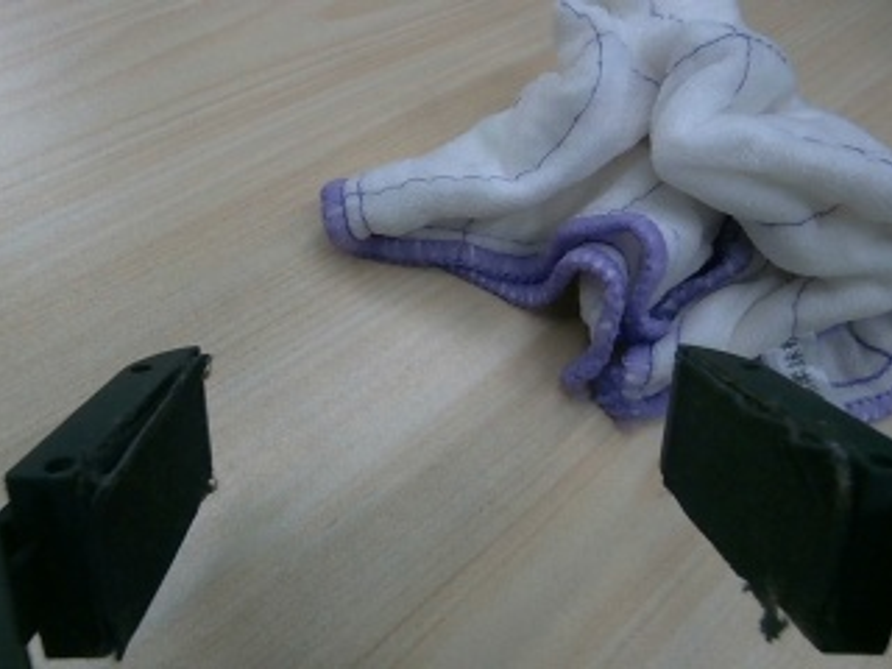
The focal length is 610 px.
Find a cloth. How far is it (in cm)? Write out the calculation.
Pixel: (692, 210)
Edge pixels: (562, 380), (770, 43)
Size in the image = √((770 − 562)² + (380 − 43)²) = 396 px
Physical size ≈ 8.6 cm
Distance from the camera = focal length × physical size ÷ size in the image = 610 × 8.6 ÷ 396 = 13.2 cm
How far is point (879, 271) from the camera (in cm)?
13.1
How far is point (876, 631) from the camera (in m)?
0.065
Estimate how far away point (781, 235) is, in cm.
13.2
